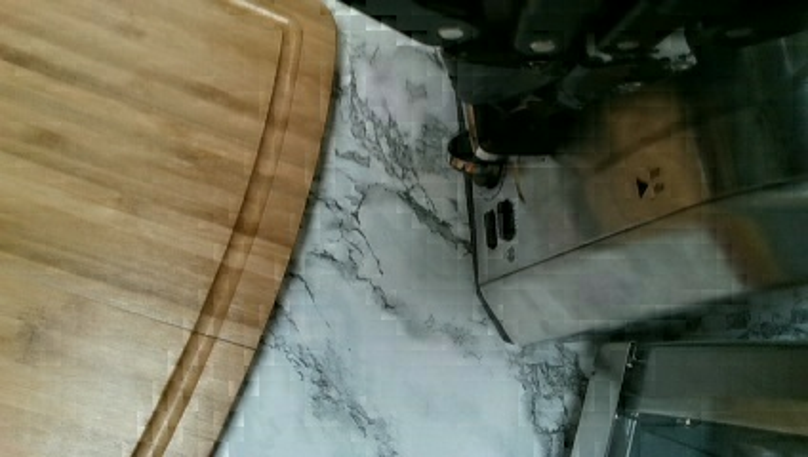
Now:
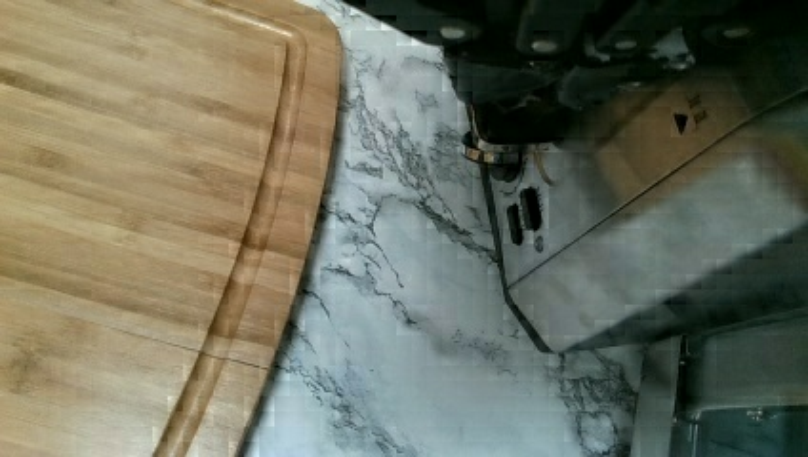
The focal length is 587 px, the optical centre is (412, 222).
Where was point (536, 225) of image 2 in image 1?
[509, 237]
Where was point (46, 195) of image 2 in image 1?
[47, 175]
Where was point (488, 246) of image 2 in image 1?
[465, 238]
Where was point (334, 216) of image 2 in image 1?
[321, 202]
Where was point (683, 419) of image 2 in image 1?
[623, 415]
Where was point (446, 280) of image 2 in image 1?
[424, 269]
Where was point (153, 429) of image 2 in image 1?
[148, 400]
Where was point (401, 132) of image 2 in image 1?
[389, 122]
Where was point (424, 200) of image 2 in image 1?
[408, 191]
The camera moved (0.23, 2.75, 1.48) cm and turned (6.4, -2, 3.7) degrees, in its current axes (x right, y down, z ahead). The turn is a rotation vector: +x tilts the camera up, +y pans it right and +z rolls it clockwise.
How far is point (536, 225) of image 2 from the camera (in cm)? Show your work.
Match in image 1: (509, 237)
Lens distortion: small
Without the rotation = (509, 237) rotated by (-6.4, 2, -3.7) degrees = (534, 296)
Disparity in y = 296 - 225 = 71 px
Pixels from centre = 296 - 222 = 74 px
Depth = (focal length × move down - pixels from centre × move ahead) / disparity = (587 × 2.75 - 74 × 1.48) / 71 = (1614.25 - 109.52) / 71 = 1504.73 / 71 = 21.2 cm
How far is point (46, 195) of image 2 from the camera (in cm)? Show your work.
Match in image 1: (47, 175)
Lens distortion: small
Without the rotation = (47, 175) rotated by (-6.4, 2, -3.7) degrees = (75, 263)
Disparity in y = 263 - 195 = 68 px
Pixels from centre = 263 - 222 = 41 px
Depth = (focal length × move down - pixels from centre × move ahead) / disparity = (587 × 2.75 - 41 × 1.48) / 68 = (1614.25 - 60.68) / 68 = 1553.57 / 68 = 22.8 cm
